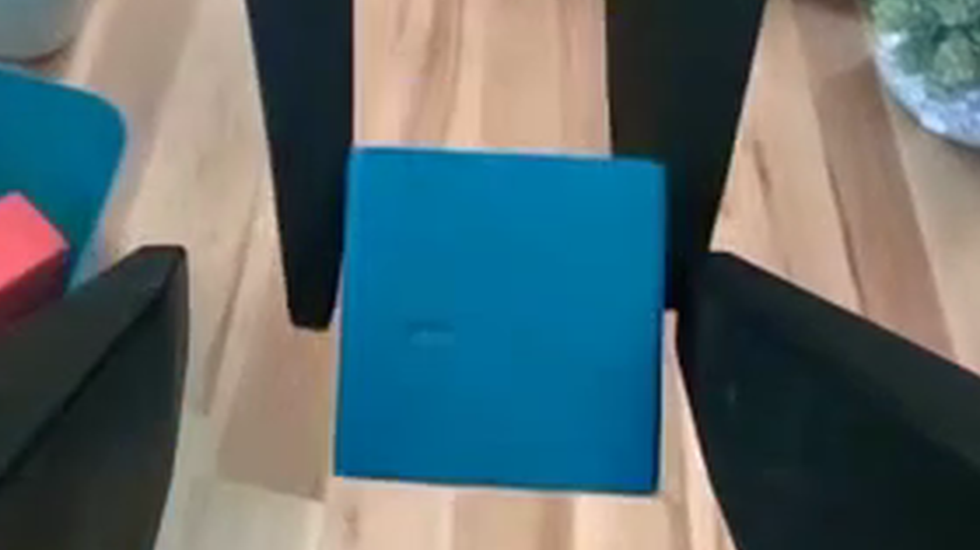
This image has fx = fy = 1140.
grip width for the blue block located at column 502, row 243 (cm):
3.0
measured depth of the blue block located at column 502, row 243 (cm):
10.8
